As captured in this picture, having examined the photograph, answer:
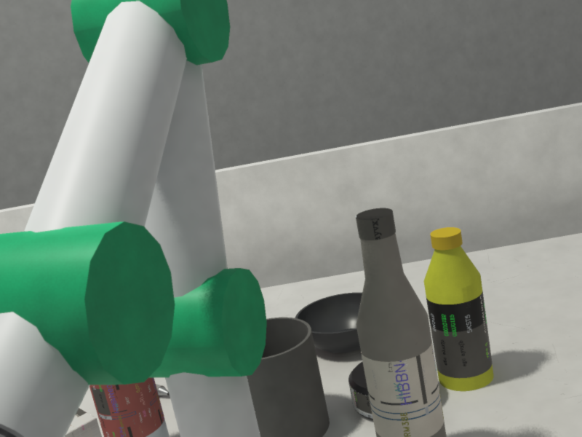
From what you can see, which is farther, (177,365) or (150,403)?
(150,403)

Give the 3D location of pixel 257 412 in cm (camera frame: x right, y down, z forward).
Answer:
(-3.2, 18.2, 70.8)

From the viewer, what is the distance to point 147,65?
45.4 centimetres

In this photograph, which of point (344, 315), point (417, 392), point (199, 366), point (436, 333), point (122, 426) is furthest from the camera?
point (344, 315)

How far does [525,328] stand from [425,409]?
29.2cm

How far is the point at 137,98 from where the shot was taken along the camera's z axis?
434 mm

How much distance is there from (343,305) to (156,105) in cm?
56.5

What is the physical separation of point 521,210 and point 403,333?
2.221ft

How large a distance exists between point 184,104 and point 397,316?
23.9 centimetres

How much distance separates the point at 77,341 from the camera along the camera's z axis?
1.058ft

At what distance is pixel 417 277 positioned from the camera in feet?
3.53

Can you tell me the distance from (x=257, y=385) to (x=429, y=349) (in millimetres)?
170

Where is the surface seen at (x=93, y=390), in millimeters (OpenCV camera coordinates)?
(-185, 161, 710)

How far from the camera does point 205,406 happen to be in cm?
53.1

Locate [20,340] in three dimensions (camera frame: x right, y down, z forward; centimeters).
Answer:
(-11.6, 5.2, 32.4)

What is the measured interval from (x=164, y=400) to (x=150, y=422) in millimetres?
147

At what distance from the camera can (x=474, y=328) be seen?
0.75 metres

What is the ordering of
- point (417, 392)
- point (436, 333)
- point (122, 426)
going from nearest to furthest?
point (417, 392) → point (122, 426) → point (436, 333)

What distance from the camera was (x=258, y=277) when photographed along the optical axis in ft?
4.10

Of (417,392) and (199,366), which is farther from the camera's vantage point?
(417,392)

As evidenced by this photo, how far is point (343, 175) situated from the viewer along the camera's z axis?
47.24 inches

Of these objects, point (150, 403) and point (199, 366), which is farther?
point (150, 403)

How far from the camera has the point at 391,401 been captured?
2.039 feet
